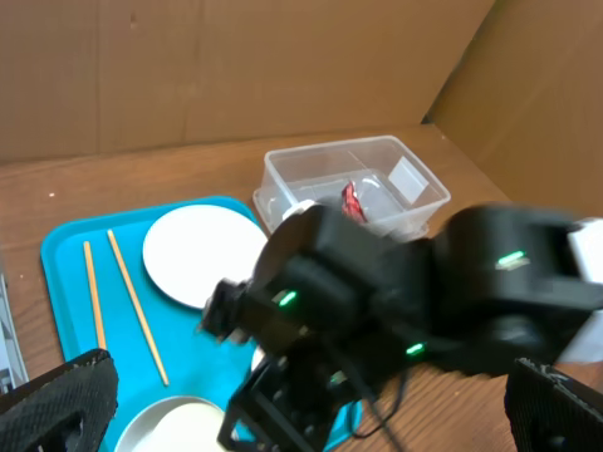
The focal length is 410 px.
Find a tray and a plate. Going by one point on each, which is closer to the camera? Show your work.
Tray: pixel (206, 365), depth ≈ 50.5 cm
Plate: pixel (204, 240), depth ≈ 62.3 cm
Depths: 50.5 < 62.3
Closer to the camera: tray
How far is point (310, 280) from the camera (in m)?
0.212
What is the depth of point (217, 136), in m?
0.787
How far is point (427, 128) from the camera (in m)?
1.128
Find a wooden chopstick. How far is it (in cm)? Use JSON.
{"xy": [112, 237], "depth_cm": 57.8}
